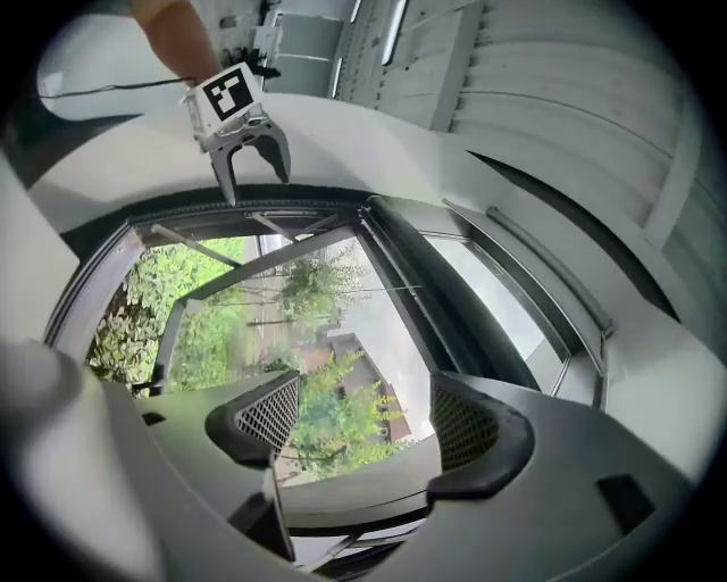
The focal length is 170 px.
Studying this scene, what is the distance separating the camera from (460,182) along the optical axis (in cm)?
54.5

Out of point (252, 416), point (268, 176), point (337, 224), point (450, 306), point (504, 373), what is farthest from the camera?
point (337, 224)

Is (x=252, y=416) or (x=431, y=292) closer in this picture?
(x=252, y=416)

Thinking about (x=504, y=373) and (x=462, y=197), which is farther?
(x=462, y=197)

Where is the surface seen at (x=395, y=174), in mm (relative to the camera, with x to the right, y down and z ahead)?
(111, -353, 469)

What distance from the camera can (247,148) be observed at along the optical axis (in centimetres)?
29.6

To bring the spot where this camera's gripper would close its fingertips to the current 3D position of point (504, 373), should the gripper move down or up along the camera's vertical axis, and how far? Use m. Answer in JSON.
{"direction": "down", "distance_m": 0.055}

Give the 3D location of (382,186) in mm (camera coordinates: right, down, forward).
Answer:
(70, -319, 490)

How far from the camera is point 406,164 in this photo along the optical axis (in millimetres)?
451

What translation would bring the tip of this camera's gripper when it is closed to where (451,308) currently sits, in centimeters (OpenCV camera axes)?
(14.7, -2.3, 13.8)

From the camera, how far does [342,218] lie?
0.490 metres

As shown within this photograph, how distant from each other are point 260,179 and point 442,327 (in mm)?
527

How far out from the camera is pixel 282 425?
0.273ft

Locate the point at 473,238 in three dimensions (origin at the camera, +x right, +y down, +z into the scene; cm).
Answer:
(58.3, -26.2, 77.6)

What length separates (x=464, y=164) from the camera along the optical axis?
0.491 metres

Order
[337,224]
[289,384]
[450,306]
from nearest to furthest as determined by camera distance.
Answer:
[289,384], [450,306], [337,224]

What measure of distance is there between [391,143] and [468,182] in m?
0.377

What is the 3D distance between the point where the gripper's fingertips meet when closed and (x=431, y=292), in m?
0.210

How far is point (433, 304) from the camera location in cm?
26.3

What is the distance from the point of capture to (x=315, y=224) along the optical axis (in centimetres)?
47.9

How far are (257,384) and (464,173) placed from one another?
2.603ft

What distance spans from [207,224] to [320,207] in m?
0.316

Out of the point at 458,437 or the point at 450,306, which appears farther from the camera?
the point at 450,306

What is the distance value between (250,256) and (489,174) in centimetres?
95.5

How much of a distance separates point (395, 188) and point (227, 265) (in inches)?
23.32

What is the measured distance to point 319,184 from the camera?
43.2 cm

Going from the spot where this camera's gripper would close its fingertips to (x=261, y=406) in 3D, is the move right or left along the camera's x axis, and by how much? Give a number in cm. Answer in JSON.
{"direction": "left", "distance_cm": 4.2}
